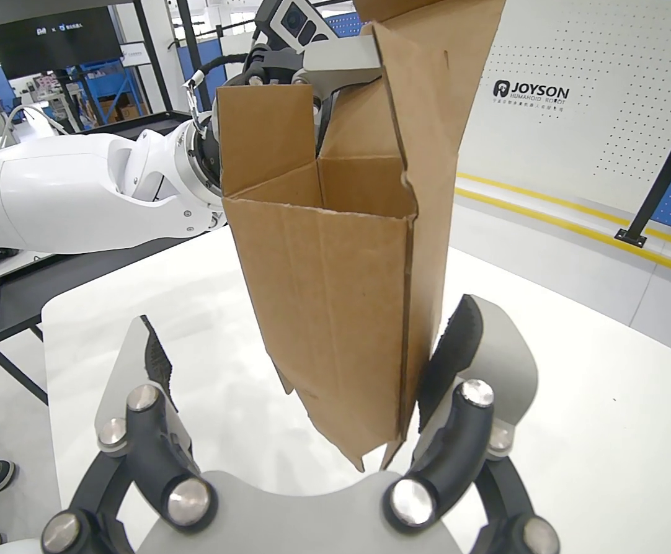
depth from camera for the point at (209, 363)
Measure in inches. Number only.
13.4
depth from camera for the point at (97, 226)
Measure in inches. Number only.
9.5
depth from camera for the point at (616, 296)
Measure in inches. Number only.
57.6
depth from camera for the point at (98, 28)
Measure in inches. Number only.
96.0
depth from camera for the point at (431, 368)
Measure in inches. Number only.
4.1
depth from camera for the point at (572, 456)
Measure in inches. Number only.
10.4
